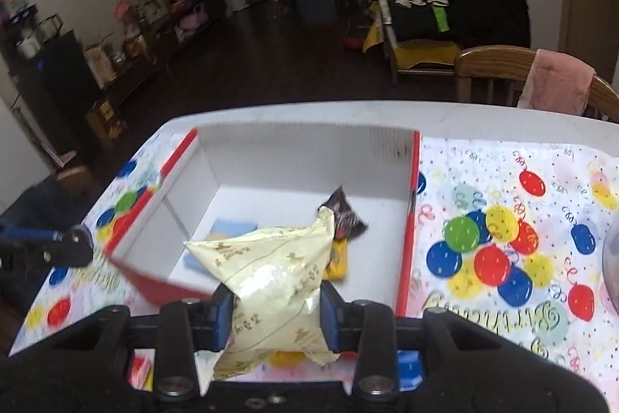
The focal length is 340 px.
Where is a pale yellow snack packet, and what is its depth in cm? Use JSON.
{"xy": [273, 268], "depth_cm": 13.1}
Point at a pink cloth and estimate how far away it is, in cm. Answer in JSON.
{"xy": [558, 82], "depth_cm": 52.6}
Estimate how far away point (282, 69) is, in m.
2.41
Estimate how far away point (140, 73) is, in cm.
263.4
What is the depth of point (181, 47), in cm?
316.2
